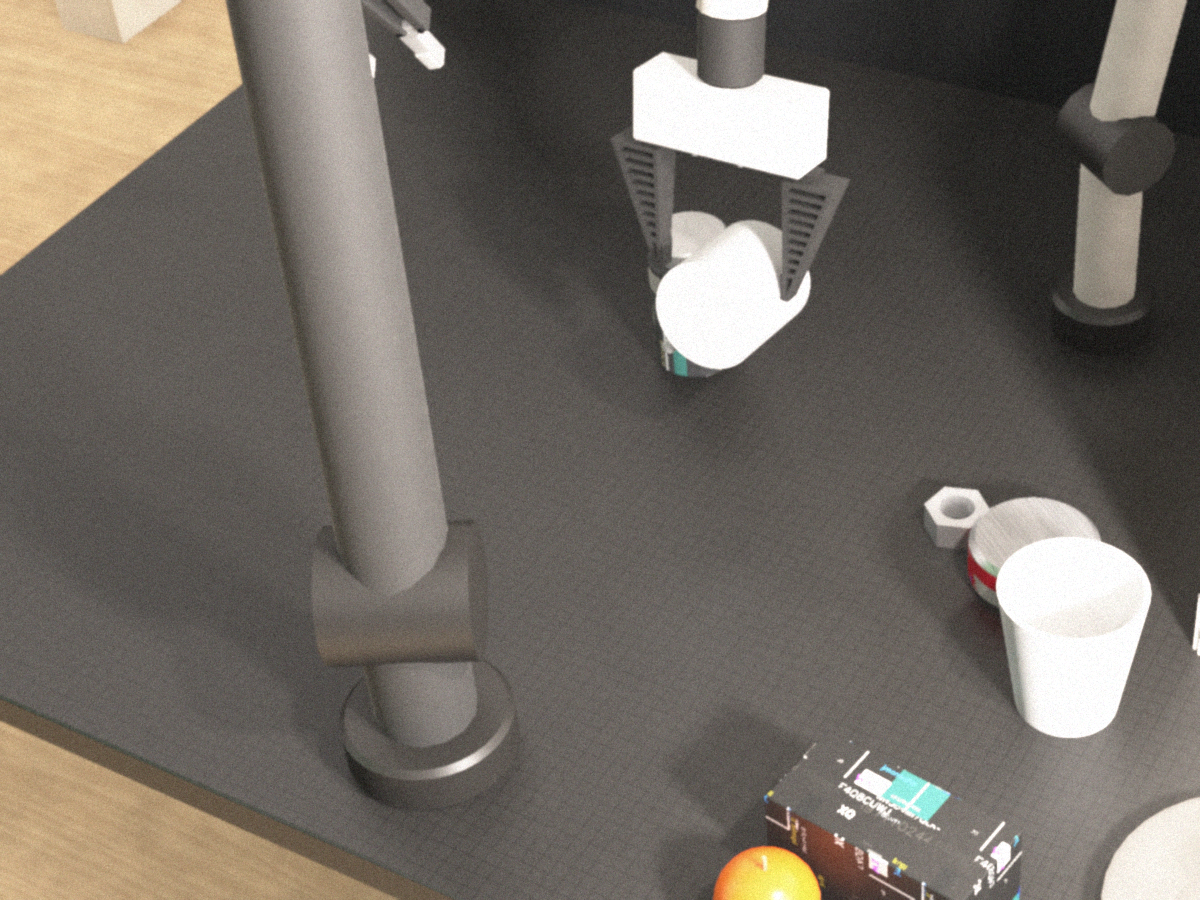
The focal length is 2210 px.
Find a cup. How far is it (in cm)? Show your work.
Location: (1071, 607)
Opposite edges: (1065, 538), (1096, 731)
Size in pixels = sqrt((1096 - 1065)^2 + (731 - 538)^2) = 195 px
Real size ≈ 12.0 cm
Depth = focal length * real size / size in pixels = 2210 * 12.0 / 195 = 136.0 cm
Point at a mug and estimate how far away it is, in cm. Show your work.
Location: (727, 296)
Opposite edges: (663, 348), (781, 258)
Size in pixels = sqrt((781 - 663)^2 + (348 - 258)^2) = 148 px
Real size ≈ 10.5 cm
Depth = focal length * real size / size in pixels = 2210 * 10.5 / 148 = 156.8 cm
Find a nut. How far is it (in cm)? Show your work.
Location: (949, 509)
Opposite edges: (924, 515), (975, 520)
Size in pixels = sqrt((975 - 924)^2 + (520 - 515)^2) = 51 px
Real size ≈ 3.5 cm
Depth = focal length * real size / size in pixels = 2210 * 3.5 / 51 = 151.7 cm
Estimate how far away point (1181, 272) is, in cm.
170.2
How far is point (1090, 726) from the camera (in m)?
1.35
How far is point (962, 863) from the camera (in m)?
1.20
